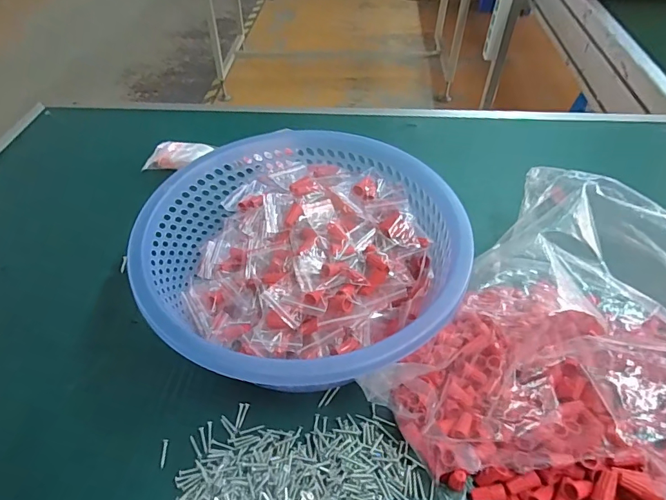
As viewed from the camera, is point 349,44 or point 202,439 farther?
point 349,44

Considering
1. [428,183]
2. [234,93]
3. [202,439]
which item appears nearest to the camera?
[202,439]

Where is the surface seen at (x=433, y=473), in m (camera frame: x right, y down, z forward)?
(0.071, 0.161, 0.317)

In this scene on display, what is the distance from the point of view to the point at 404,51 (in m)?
2.340

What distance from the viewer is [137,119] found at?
741 mm

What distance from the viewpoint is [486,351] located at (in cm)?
36.8

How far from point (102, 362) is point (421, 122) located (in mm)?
522

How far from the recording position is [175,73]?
94.69 inches

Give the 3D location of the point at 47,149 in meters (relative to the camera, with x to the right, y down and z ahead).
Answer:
(-0.447, -0.157, 0.645)

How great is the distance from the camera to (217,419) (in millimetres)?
349

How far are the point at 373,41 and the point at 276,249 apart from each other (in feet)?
7.716

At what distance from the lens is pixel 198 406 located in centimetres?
35.7

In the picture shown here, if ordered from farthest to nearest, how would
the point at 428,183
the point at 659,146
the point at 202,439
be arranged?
1. the point at 659,146
2. the point at 428,183
3. the point at 202,439

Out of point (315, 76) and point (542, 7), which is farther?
point (315, 76)

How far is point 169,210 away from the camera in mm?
394

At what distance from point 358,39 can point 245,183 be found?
2292 mm

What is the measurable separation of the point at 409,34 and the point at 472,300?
8.074ft

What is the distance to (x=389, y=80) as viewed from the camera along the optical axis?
216.7 centimetres

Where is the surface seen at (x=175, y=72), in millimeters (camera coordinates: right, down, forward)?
(-898, -1004, 2407)

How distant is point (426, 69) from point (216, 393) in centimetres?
219.7

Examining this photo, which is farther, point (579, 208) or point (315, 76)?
point (315, 76)

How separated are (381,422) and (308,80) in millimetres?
2095

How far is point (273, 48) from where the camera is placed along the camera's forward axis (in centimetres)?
239.1
